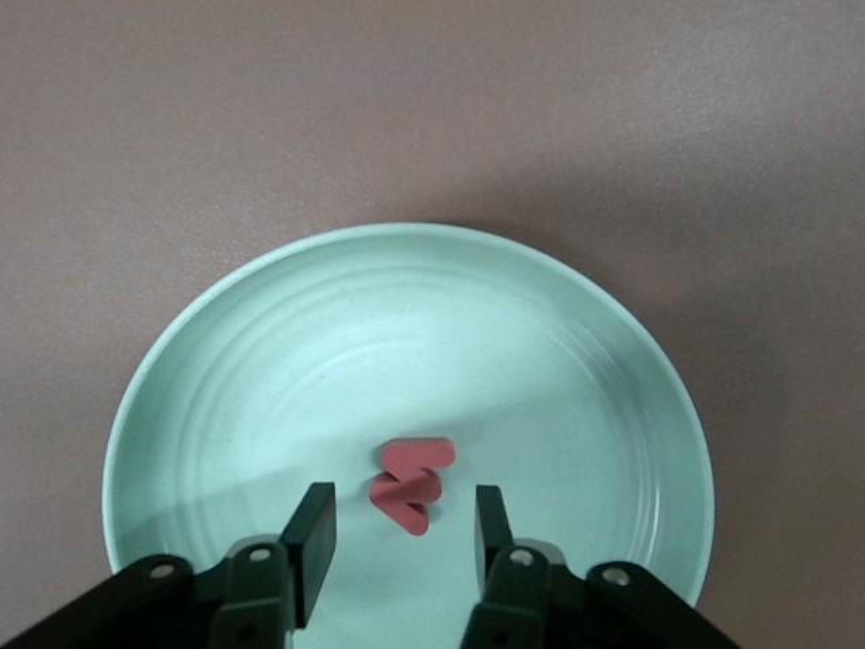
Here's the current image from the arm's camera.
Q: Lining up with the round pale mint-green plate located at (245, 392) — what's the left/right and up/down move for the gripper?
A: 2.3 inches left, then 1.5 inches up
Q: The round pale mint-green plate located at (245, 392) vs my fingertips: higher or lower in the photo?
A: higher
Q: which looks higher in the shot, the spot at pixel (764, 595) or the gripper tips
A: the gripper tips
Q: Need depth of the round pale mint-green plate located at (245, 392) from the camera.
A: 7.3 inches
